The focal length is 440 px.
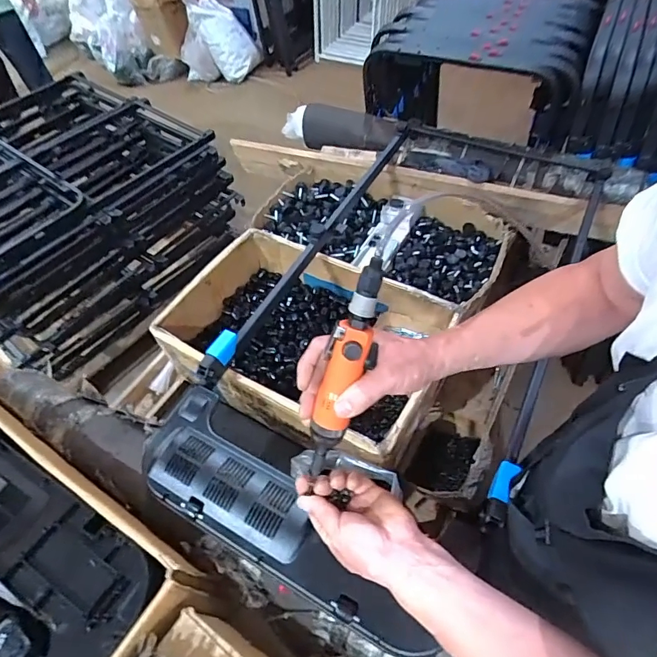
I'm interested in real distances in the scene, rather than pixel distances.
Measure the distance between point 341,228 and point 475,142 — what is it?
425mm

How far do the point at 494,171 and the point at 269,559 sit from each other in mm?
971

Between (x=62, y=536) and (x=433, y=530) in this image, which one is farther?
(x=433, y=530)

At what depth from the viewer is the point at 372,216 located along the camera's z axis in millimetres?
1166

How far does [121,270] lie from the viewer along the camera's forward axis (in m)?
1.767

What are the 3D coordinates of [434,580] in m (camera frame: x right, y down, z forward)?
(0.103, 0.245, 0.427)

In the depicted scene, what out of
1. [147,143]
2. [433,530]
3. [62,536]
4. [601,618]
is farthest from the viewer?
[147,143]

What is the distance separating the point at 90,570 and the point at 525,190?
1094 millimetres

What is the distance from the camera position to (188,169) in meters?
1.827

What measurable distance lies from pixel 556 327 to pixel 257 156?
1.037 metres

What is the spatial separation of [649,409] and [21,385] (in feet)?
3.037

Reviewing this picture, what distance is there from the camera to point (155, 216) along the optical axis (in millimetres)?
1958

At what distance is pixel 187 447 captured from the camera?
25.25 inches

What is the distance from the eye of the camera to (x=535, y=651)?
1.233 ft

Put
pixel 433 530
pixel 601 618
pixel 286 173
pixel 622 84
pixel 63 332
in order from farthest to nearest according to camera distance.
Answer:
pixel 63 332
pixel 286 173
pixel 622 84
pixel 433 530
pixel 601 618

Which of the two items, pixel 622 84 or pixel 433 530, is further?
pixel 622 84

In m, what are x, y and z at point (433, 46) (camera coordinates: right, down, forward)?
(0.251, -0.670, 1.045)

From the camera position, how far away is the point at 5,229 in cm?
180.0

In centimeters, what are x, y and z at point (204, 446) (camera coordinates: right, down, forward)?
(-18.1, 17.2, 64.2)

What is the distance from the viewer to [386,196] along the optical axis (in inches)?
47.33

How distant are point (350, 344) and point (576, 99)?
919 millimetres

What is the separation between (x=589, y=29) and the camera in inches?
42.34

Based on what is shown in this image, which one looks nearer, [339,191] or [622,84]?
[622,84]
